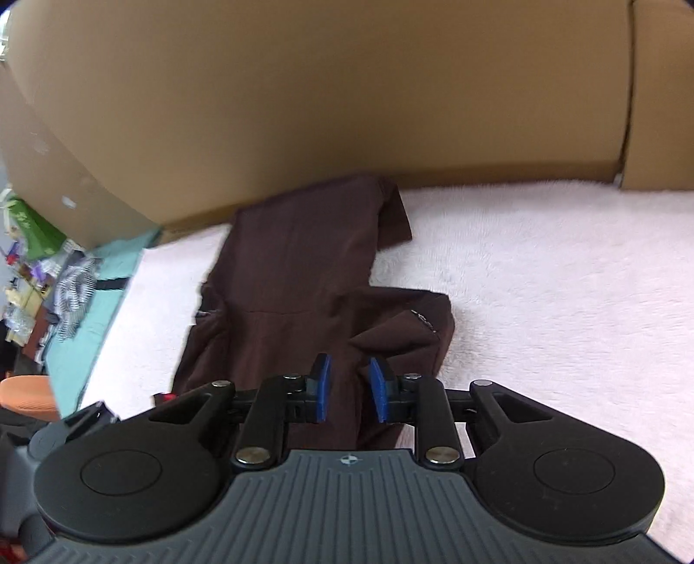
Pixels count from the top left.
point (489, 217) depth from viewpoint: 0.218m
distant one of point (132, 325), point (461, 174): point (132, 325)
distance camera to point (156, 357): 0.330m
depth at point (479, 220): 0.221m
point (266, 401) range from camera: 0.081m
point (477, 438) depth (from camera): 0.077m
